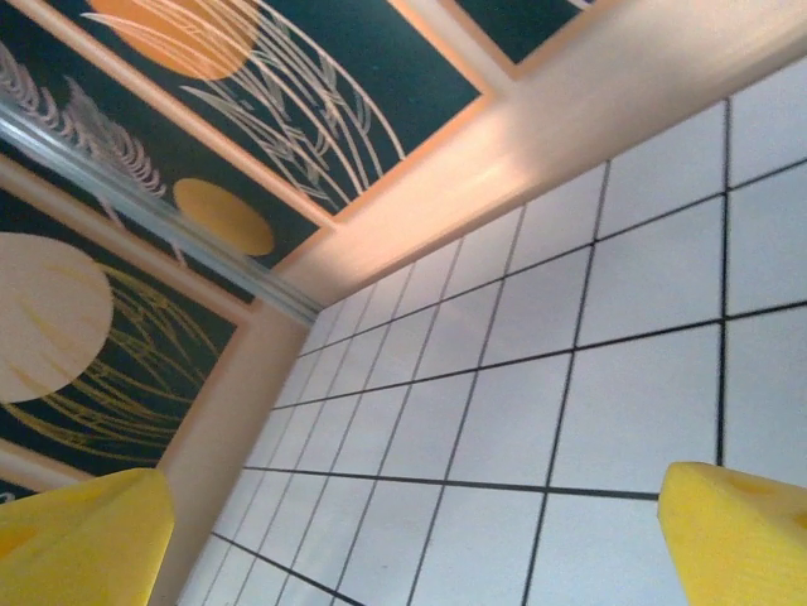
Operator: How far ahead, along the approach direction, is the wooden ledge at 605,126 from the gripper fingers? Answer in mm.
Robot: 410
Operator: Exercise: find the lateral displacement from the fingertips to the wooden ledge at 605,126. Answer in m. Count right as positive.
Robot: +0.181
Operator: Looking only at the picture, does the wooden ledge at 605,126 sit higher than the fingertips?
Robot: yes
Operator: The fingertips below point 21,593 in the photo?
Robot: no
